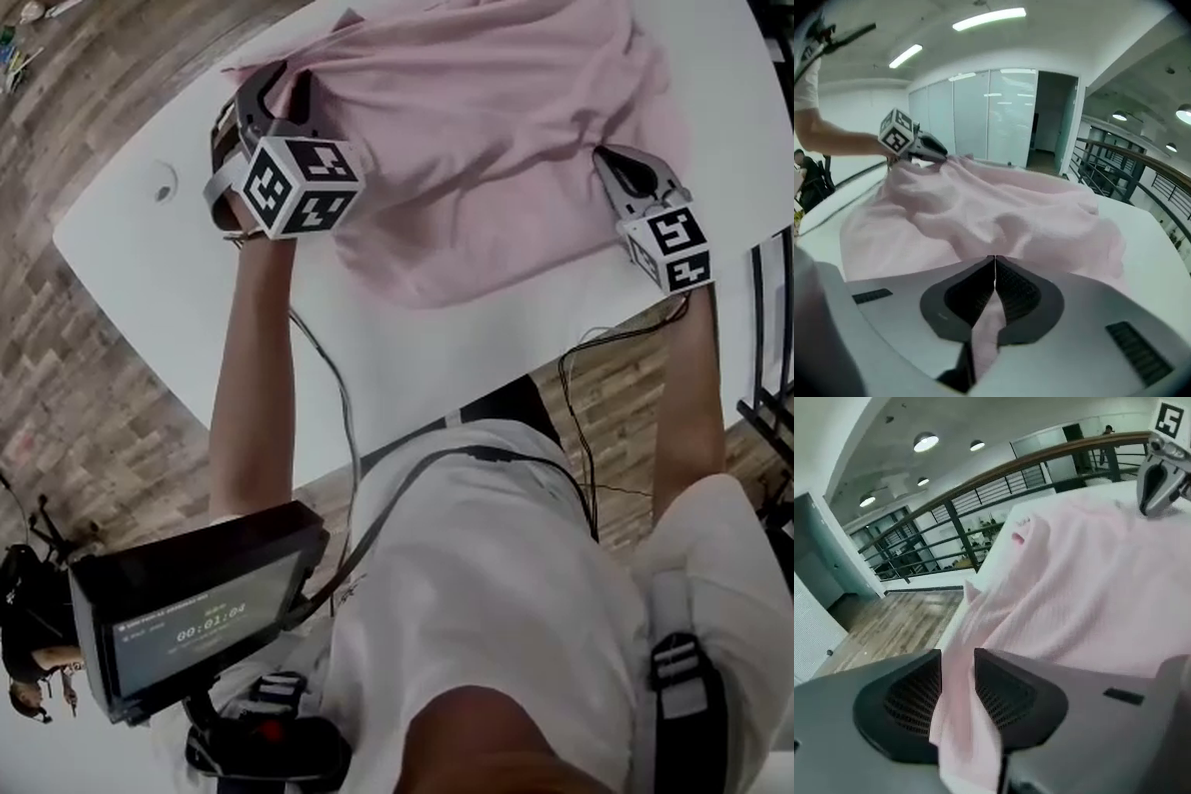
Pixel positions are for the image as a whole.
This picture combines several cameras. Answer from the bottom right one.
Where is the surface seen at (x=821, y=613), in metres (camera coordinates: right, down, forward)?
(-2.583, 0.382, 1.380)

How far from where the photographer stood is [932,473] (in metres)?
5.150

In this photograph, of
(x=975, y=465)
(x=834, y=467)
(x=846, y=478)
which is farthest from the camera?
(x=975, y=465)

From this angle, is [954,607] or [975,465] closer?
[954,607]

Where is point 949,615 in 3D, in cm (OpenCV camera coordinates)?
(-42.6, 20.9, 146.2)

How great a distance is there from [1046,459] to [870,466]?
5548 millimetres

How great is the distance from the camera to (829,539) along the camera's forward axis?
1.539m

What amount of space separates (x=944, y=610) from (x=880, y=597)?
1830mm

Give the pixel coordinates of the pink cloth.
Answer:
[962, 711]

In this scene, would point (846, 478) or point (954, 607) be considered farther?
point (846, 478)

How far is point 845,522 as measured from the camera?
3089mm

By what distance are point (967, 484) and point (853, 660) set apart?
2.299m

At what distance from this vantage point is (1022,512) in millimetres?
551

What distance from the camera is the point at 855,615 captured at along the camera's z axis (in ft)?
7.258

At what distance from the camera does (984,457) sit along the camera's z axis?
193.67 inches

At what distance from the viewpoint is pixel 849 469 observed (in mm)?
2059

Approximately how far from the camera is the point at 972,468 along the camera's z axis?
5305 mm

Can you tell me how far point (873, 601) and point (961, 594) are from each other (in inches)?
85.07
